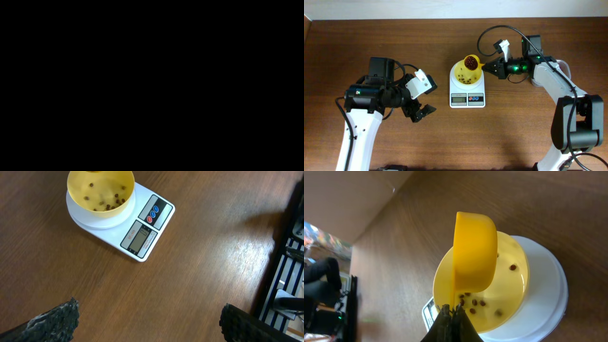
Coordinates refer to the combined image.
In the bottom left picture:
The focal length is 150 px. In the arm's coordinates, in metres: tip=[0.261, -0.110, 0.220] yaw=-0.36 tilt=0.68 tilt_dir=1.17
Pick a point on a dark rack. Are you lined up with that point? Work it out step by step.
Dark rack: at (289, 266)
Going straight down, the gripper lands at: (147, 297)
Error right in the picture ≈ 0.317 m
Error up in the picture ≈ 0.070 m
Picture right, in the arm's axes = (cos(yaw), sin(yaw)) = (cos(-0.36), sin(-0.36)) = (0.936, -0.352)
Picture up, in the arm's axes = (-sin(yaw), cos(yaw)) = (0.352, 0.936)
Move = error right × picture right + error up × picture up = 0.317 × (0.936, -0.352) + 0.070 × (0.352, 0.936) = (0.321, -0.046) m
New position = tip + move = (0.261, -0.110) + (0.321, -0.046) = (0.582, -0.156) m
Length of the move = √(0.321² + (-0.046)²) = 0.324 m
Lined up (within 0.02 m)? 0.324 ≥ 0.02, so no
